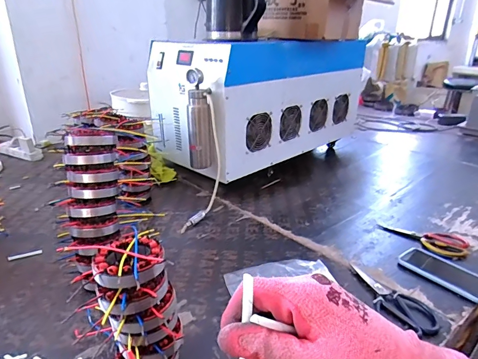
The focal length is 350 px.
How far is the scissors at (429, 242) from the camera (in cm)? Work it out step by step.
Opposite edges: (379, 227), (467, 241)
Physical size across the view ~ 21.4 cm
Size in pixels = sqrt((467 - 379)**2 + (241 - 227)**2) = 89 px
Depth = focal length * physical size / size in pixels = 350 * 21.4 / 89 = 84.2 cm
